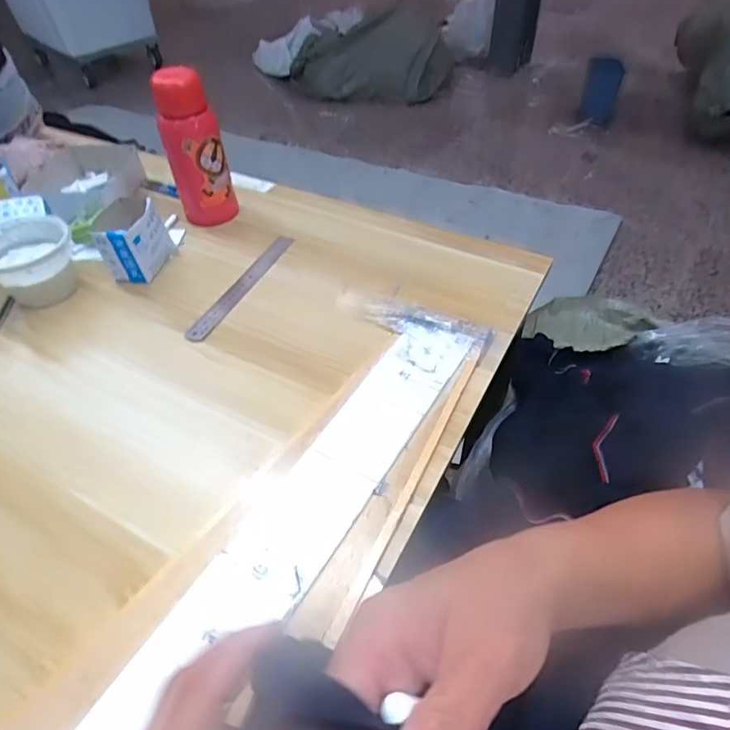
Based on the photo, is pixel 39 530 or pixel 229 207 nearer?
pixel 39 530

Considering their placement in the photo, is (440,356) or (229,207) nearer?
(440,356)

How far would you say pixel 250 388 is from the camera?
55.6 cm

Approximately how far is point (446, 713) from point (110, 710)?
0.304 metres

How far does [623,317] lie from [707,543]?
713 millimetres

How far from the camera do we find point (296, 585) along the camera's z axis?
0.400m

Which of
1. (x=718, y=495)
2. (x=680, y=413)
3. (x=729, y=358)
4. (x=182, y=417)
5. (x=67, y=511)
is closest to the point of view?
(x=718, y=495)

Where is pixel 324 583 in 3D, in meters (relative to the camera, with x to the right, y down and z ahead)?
(-0.032, 0.173, 0.404)

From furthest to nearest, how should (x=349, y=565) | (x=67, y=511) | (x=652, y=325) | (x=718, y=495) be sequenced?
1. (x=652, y=325)
2. (x=67, y=511)
3. (x=349, y=565)
4. (x=718, y=495)

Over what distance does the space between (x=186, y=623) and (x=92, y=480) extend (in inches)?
6.91

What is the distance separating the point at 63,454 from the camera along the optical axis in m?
0.501

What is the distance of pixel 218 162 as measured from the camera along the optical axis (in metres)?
0.730

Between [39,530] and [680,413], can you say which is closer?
[39,530]

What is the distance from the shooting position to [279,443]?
505mm

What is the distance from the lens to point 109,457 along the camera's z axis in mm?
500

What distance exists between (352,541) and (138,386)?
0.974 ft

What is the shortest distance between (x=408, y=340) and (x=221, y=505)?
26.6 centimetres

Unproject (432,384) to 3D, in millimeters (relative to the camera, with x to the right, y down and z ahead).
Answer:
(71, 21, 542)

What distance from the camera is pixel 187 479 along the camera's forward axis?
0.482 m

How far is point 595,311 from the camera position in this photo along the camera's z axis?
0.962 meters

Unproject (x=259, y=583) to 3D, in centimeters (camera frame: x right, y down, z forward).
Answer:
(-8.3, 17.2, 40.2)

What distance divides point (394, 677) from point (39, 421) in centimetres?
49.4

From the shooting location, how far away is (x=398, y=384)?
0.541m
